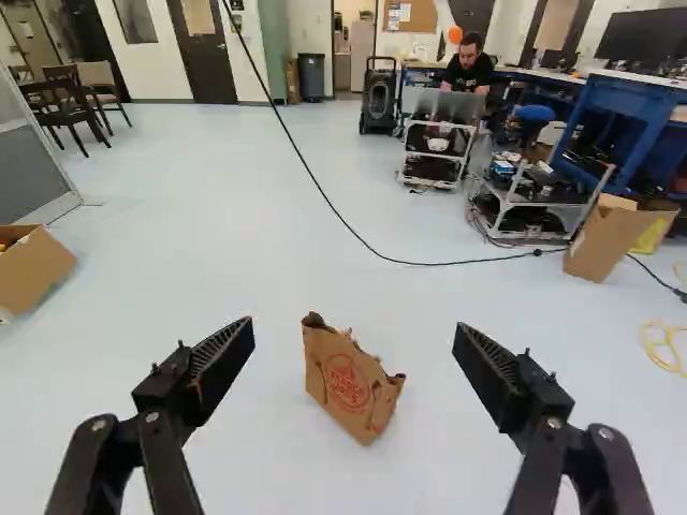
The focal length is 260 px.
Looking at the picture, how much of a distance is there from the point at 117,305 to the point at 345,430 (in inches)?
51.98

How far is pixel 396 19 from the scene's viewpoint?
16.926 ft

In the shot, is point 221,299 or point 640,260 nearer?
point 221,299

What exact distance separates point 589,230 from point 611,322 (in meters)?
0.50

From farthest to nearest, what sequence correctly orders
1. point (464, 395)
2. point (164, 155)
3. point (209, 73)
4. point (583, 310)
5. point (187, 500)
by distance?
point (209, 73) → point (164, 155) → point (583, 310) → point (464, 395) → point (187, 500)

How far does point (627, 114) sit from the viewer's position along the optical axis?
4.526 ft

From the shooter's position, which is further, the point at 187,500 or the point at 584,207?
the point at 584,207

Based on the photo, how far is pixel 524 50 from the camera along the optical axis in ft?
14.49

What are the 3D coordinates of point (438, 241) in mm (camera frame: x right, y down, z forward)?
(599, -186, 1777)

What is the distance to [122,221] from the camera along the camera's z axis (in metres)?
1.94

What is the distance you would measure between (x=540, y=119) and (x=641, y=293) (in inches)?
61.74

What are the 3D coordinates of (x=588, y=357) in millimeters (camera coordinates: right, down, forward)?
(1037, 389, 1095)

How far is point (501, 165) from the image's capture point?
1.82 metres

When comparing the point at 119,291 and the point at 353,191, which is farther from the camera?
the point at 353,191

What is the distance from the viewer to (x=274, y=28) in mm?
4813

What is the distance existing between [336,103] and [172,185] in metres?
4.97

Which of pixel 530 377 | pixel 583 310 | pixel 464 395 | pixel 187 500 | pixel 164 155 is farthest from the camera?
pixel 164 155

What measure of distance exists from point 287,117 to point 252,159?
2.41 meters

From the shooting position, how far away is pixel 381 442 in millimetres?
872

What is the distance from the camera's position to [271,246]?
68.40 inches

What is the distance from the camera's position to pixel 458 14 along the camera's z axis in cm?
493.2

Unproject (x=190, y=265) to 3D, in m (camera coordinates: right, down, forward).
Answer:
(-0.993, -0.020, 1.575)

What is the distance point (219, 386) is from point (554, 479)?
150 mm
